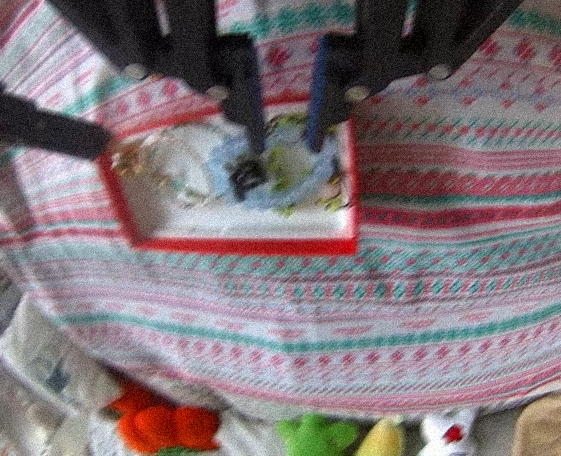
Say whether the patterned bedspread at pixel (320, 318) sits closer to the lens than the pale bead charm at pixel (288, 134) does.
No.

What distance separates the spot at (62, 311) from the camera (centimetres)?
35.3 cm.

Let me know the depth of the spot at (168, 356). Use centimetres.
37.9 cm.

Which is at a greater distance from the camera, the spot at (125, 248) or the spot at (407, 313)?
The spot at (125, 248).

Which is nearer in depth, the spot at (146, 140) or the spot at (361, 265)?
The spot at (146, 140).

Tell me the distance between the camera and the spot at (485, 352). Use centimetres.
22.8 cm.

